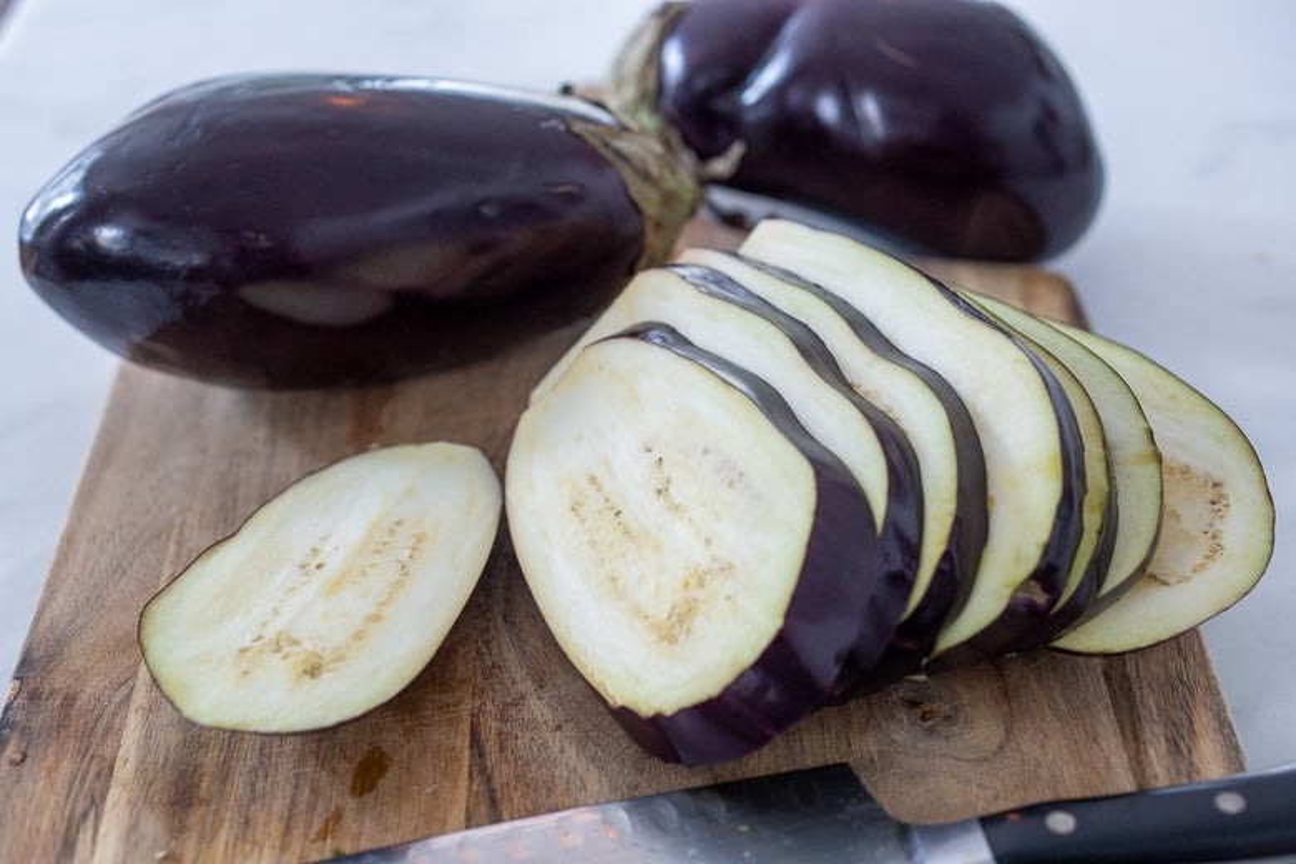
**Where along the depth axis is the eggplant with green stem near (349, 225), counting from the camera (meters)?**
0.557 m.

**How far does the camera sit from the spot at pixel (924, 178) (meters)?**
0.644 m.

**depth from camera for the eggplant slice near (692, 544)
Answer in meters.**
0.474 m.

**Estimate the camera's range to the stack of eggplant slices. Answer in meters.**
0.455 m.

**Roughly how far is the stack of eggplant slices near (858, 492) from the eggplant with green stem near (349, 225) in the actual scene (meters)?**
0.175 m.

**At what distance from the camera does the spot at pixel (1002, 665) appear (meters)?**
0.500 m.

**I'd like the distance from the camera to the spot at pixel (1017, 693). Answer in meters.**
0.493 m.

